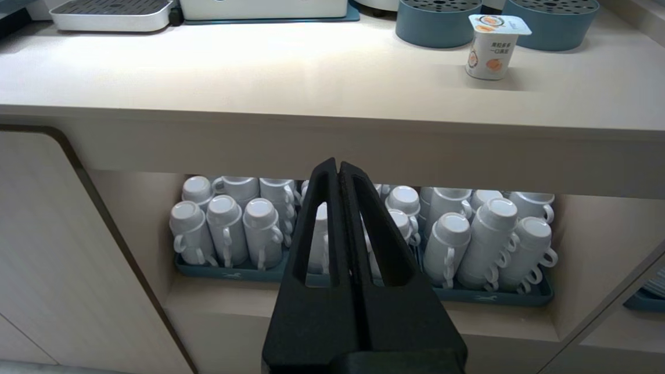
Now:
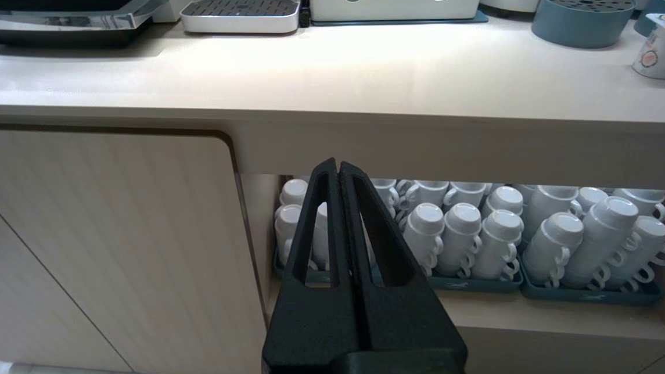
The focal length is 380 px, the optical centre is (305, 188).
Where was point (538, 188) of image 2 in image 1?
[433, 188]
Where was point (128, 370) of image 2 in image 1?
[53, 362]
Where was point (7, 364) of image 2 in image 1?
out of view
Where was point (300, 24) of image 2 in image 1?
[171, 23]
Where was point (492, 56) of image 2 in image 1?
[338, 55]
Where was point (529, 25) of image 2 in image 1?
[394, 25]
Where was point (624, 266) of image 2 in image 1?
[511, 267]
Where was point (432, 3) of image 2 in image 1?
[301, 2]
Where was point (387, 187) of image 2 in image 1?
[281, 185]
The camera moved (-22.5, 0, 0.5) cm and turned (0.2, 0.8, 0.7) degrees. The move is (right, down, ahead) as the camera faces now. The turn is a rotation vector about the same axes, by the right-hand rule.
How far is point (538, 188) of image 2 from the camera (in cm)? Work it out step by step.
Same point in image 1: (433, 188)
Lens distortion: small
Corrected for the turn = (433, 188) rotated by (-0.2, -0.8, -0.7) degrees = (427, 188)
Shift in x = 427 - 538 = -111 px
Pixels from centre = 427 - 305 = 122 px
Depth = (focal length * move right - pixels from centre * move ahead) / shift = (380 * (-22.5) - 122 * 0.5) / (-111) = (-8550 - 61) / (-111) = -8611 / (-111) = 77.6 cm
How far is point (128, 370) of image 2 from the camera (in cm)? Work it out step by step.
Same point in image 1: (53, 362)
Lens distortion: small
Corrected for the turn = (53, 362) rotated by (-0.2, -0.8, -0.7) degrees = (47, 368)
Shift in x = 47 - 128 = -81 px
Pixels from centre = 47 - 305 = -258 px
Depth = (focal length * move right - pixels from centre * move ahead) / shift = (380 * (-22.5) - (-258) * 0.5) / (-81) = (-8550 - (-129)) / (-81) = -8421 / (-81) = 104.0 cm
